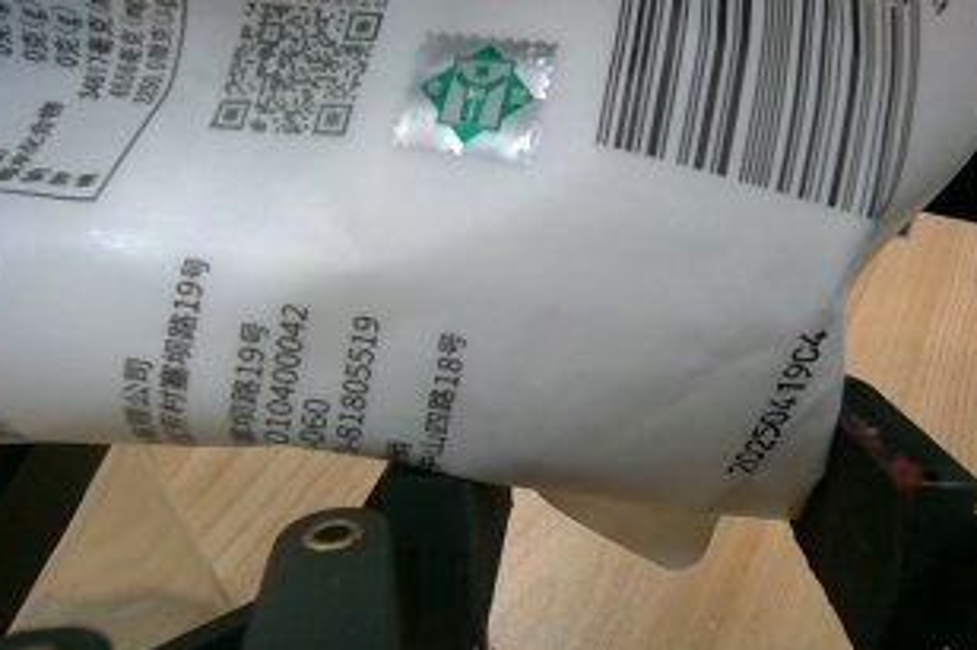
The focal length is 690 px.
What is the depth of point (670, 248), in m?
0.061
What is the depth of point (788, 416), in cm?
6.9
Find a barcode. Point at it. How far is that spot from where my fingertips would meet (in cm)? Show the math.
Where the fingertips would meet: pixel (639, 426), depth ≈ 11.4 cm
Barcode: pixel (759, 93), depth ≈ 6.0 cm
Forward = object depth - fingertip depth = 6.0 - 11.4 = -5.4 cm
Right of the fingertips ≈ 0.6 cm
Down from the fingertips ≈ -3.3 cm
Straight-line distance = √(forward² + right² + down²) = √((-5.4)² + 0.6² + (-3.3)²) = 6.4 cm
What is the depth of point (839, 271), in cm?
6.4
